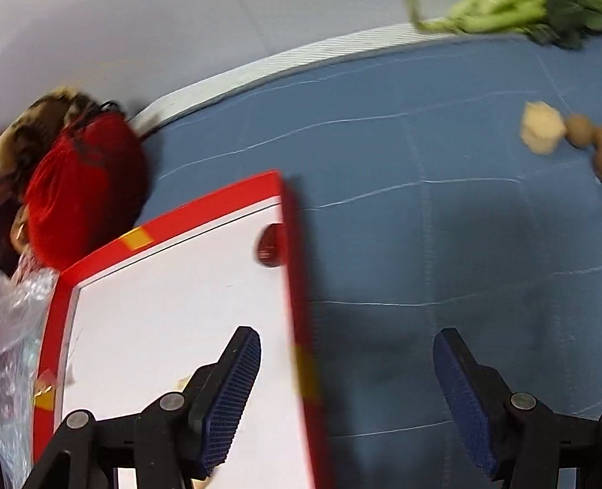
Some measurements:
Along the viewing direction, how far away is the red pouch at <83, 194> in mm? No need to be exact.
255 millimeters

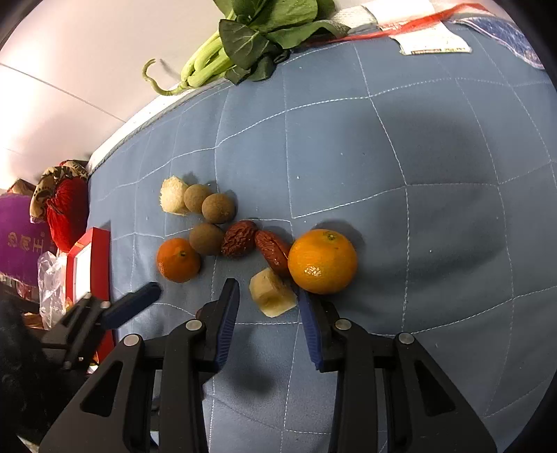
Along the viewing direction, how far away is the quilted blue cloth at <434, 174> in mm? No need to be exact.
82 millimeters

